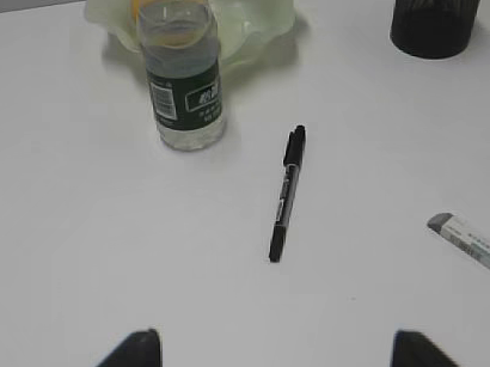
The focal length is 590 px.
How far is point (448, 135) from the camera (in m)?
0.501
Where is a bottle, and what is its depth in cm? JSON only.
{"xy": [177, 28], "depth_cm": 42.5}
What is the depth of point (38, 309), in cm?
40.7
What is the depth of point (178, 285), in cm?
41.5
